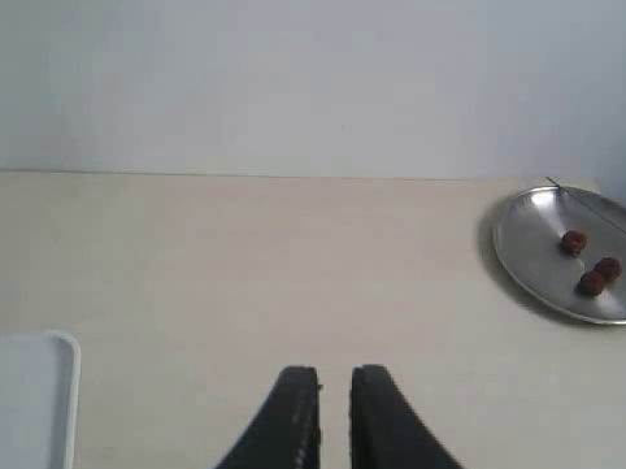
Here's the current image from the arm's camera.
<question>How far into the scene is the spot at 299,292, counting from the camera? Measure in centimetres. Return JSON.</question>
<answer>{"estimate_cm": 66.3}</answer>
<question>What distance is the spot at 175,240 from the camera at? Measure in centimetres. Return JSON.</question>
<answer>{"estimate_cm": 69.6}</answer>
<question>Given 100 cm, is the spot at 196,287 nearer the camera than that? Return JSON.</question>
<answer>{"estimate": true}</answer>
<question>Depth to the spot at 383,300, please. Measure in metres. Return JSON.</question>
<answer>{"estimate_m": 0.668}</answer>
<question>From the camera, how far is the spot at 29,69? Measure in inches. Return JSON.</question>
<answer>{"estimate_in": 25.6}</answer>
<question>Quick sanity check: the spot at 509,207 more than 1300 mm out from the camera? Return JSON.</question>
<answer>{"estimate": false}</answer>
